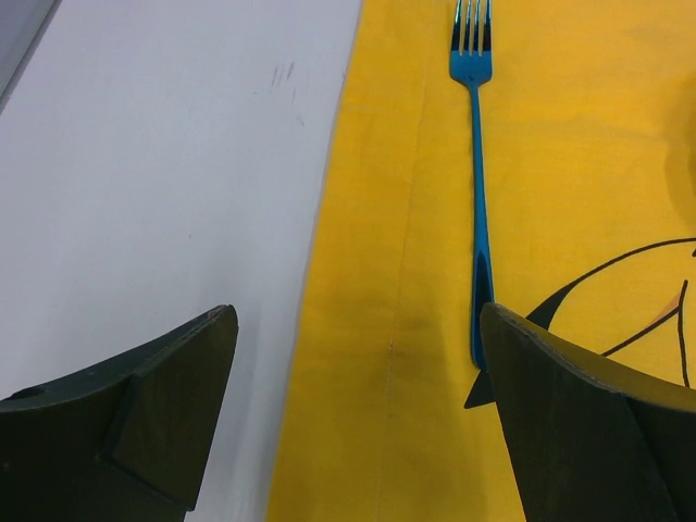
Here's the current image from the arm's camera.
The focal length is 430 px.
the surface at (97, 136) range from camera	9.3in
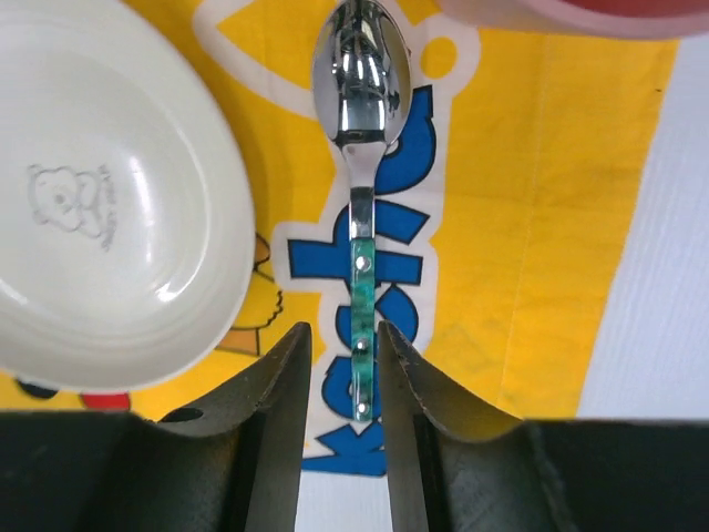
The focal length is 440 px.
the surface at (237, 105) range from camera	7.5in
